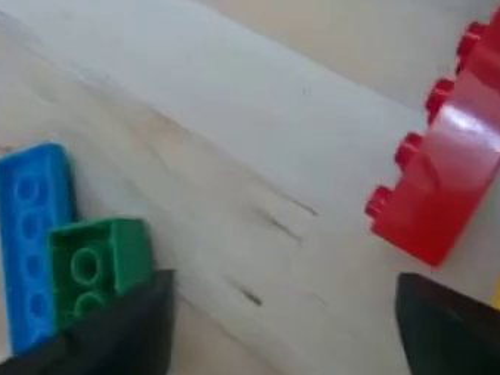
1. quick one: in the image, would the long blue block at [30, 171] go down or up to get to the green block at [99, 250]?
down
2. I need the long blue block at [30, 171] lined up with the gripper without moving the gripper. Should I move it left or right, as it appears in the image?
right
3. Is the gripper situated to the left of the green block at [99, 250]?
no
